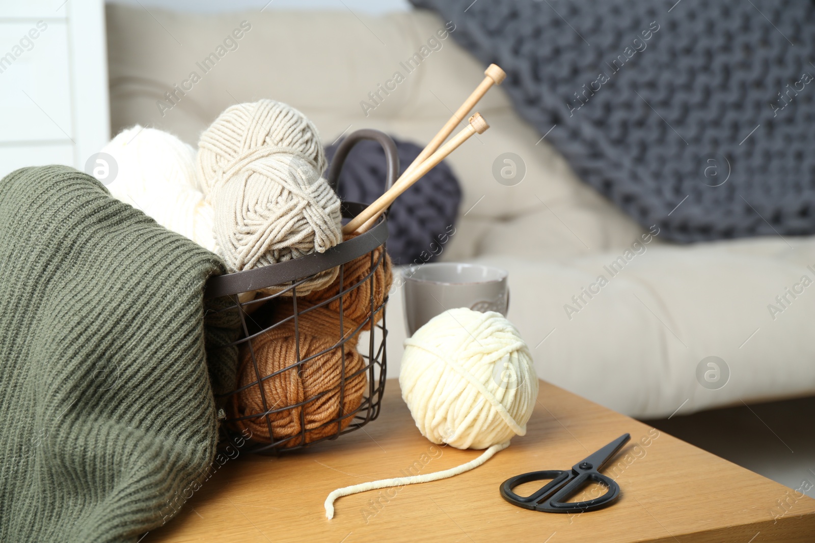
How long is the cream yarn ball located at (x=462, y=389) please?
213 mm
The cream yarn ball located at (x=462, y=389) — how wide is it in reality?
118 mm
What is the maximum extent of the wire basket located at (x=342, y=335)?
263 mm
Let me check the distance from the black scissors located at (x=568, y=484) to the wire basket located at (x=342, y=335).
207 mm
